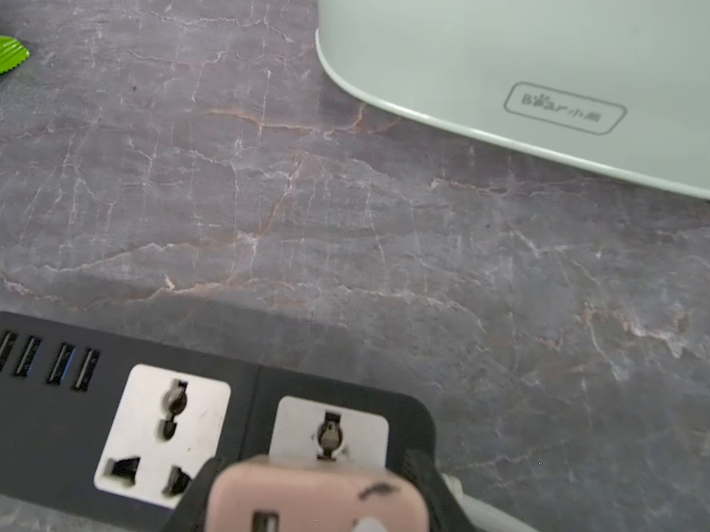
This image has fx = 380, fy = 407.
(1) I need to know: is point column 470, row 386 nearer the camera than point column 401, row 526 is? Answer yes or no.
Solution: No
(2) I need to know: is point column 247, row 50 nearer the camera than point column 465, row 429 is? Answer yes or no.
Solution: No
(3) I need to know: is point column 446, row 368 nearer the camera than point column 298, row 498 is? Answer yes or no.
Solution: No
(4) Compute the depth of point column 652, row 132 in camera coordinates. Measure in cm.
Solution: 14.8
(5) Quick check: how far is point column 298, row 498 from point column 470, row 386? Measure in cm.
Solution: 9.9
